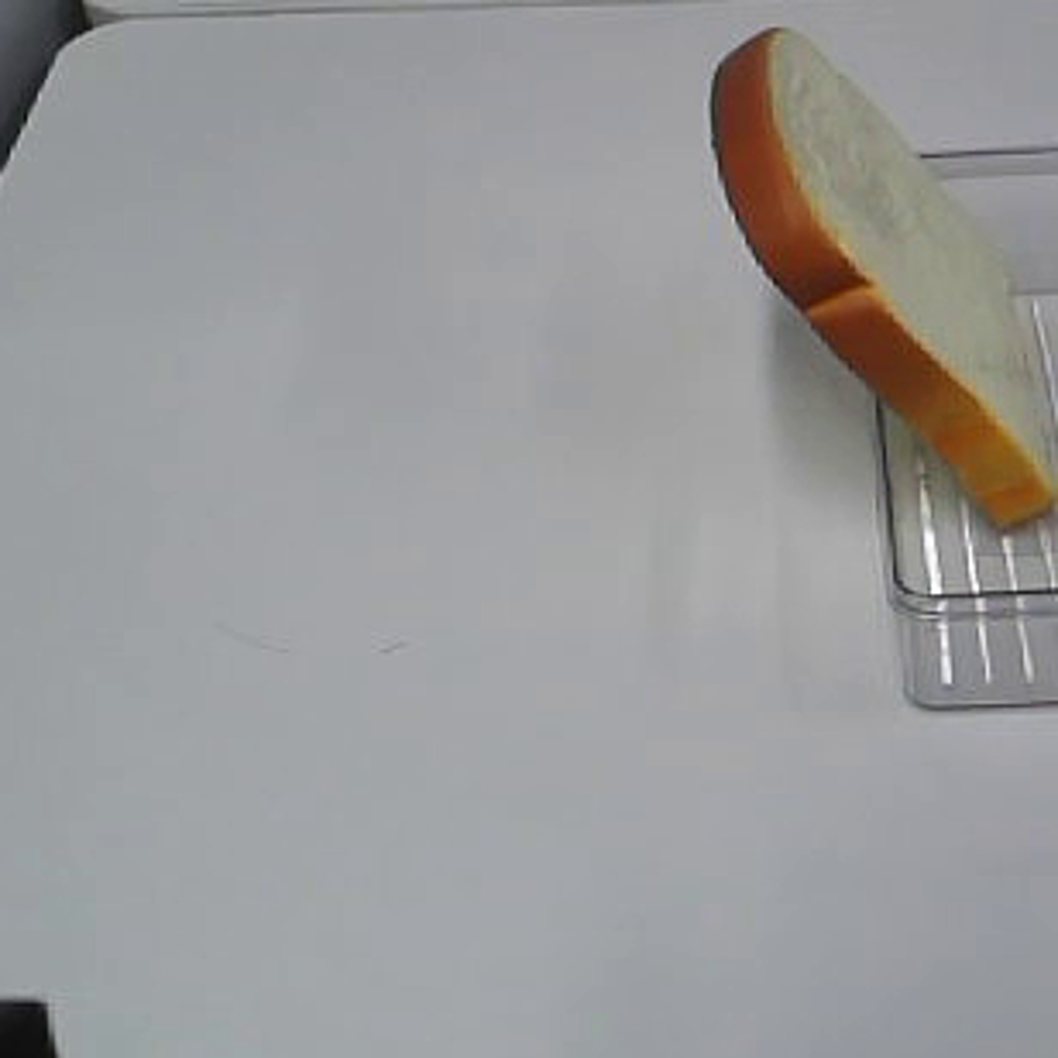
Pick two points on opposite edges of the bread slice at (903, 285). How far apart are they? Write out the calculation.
True size ≈ 14.3 cm
Edges: (717, 70), (1050, 454)
Apparent size = sqrt((1050 - 717)^2 + (454 - 70)^2) = 508 px
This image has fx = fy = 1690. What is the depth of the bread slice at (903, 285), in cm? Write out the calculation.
Depth = focal length * true size / apparent size = 1690 * 14.3 / 508 = 47.6 cm
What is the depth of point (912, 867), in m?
0.422
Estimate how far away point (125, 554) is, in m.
0.503
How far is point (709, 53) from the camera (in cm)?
67.2
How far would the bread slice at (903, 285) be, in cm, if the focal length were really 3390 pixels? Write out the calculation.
Depth = focal length * true size / apparent size = 3390 * 14.3 / 508 = 95.4 cm
